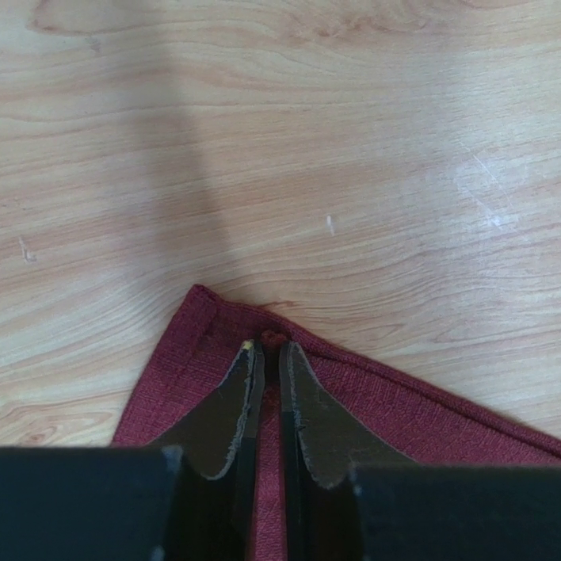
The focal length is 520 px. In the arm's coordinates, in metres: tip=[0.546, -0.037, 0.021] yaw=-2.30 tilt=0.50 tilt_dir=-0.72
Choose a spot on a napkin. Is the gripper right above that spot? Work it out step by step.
Napkin: pixel (427, 417)
Spot straight below the gripper: (272, 348)
Error right in the picture ≈ 0.048 m
Error up in the picture ≈ -0.024 m
Picture right, in the arm's axes = (cos(yaw), sin(yaw)) = (cos(-2.30), sin(-2.30)) = (-0.666, -0.746)
Picture up, in the arm's axes = (-sin(yaw), cos(yaw)) = (0.746, -0.666)
Move = error right × picture right + error up × picture up = 0.048 × (-0.666, -0.746) + (-0.024) × (0.746, -0.666) = (-0.050, -0.020) m
Target = tip + move = (0.546, -0.037) + (-0.050, -0.020) = (0.496, -0.057) m
Length of the move = √((-0.050)² + (-0.020)²) = 0.054 m
Lined up (within 0.02 m)? 0.054 ≥ 0.02, so no
